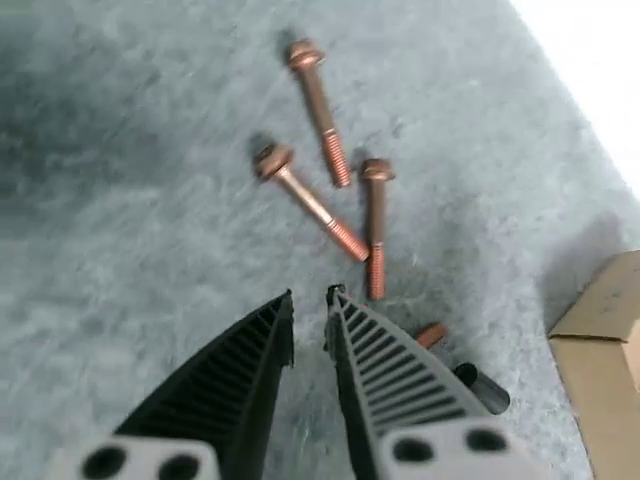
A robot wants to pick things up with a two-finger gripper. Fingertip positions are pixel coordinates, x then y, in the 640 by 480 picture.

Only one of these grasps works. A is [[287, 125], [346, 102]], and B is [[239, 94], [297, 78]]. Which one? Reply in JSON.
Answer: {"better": "A", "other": "finger_hits_object"}

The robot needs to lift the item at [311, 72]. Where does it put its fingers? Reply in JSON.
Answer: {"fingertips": [[293, 110], [335, 104]]}

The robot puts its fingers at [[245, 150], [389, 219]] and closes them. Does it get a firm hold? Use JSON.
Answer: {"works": true}

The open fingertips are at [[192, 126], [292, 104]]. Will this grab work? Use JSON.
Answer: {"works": false, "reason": "misses"}

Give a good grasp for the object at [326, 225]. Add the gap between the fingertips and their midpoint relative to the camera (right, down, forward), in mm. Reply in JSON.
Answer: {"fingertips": [[312, 245], [381, 149]], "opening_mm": 76, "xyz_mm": [15, -24, 234]}

